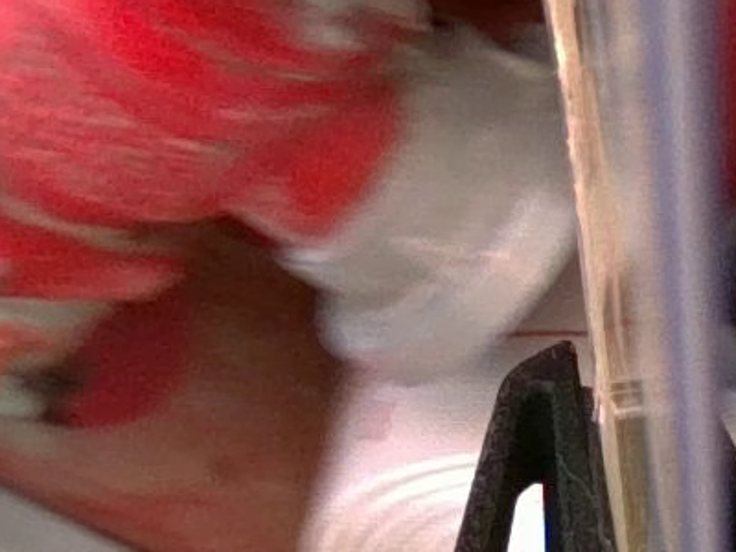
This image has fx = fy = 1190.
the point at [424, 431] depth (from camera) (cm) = 36.1
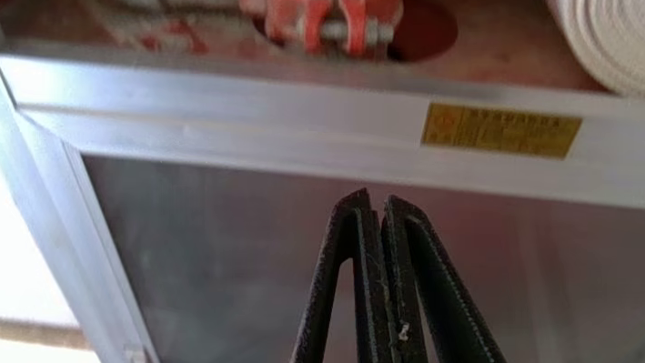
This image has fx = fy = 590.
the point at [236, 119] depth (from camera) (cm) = 38.2
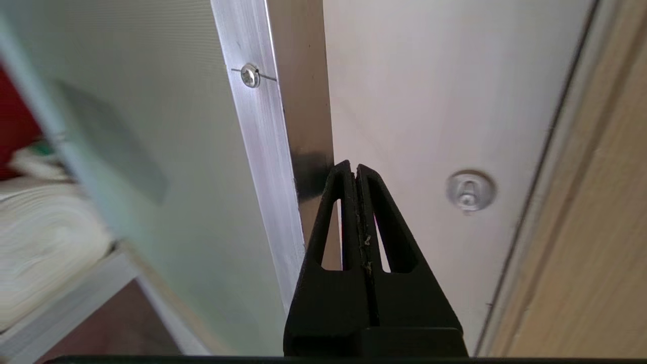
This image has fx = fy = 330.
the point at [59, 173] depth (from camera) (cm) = 57.6
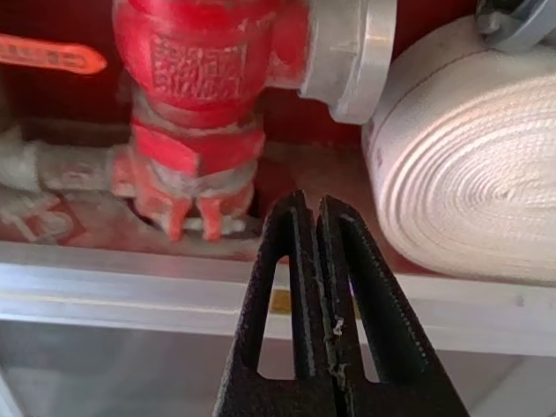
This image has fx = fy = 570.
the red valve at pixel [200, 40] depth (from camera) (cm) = 30.8
